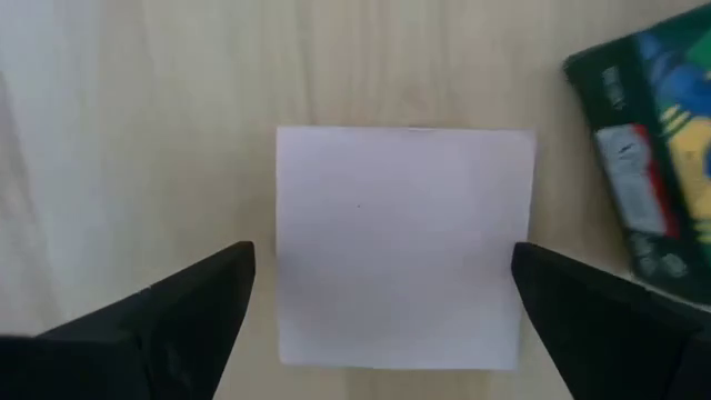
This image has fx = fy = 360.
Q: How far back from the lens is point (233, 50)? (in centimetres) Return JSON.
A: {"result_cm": 11.1}
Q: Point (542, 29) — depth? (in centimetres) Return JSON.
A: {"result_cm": 10.8}
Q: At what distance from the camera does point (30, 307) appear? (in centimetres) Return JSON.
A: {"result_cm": 12.5}
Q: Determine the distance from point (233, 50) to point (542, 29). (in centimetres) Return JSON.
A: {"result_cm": 9.5}
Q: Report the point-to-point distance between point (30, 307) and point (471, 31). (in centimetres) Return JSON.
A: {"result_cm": 17.4}
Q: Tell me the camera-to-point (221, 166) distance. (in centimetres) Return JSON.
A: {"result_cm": 11.6}
